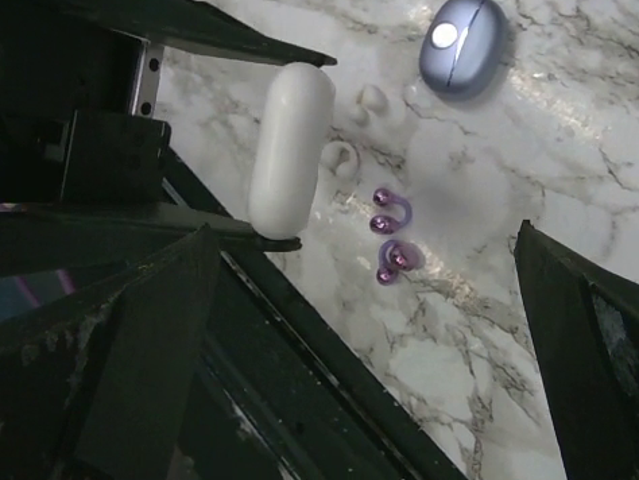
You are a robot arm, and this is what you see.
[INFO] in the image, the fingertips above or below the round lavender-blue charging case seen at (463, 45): below
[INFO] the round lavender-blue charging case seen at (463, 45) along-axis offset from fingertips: 17.2 cm
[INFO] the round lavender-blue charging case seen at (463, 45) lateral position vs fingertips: 5.2 cm to the right
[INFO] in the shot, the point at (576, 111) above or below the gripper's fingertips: above
